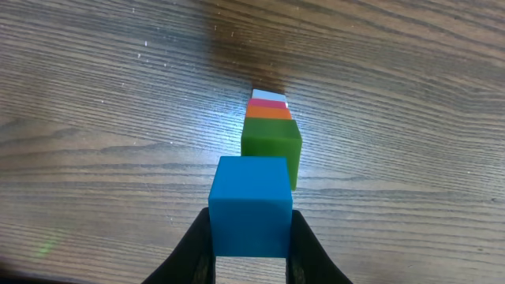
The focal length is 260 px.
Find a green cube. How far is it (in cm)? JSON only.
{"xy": [271, 135], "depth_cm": 11.0}
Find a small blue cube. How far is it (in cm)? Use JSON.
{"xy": [249, 196], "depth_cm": 7.9}
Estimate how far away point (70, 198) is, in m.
0.25
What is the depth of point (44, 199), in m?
0.25
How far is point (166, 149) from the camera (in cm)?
22.6
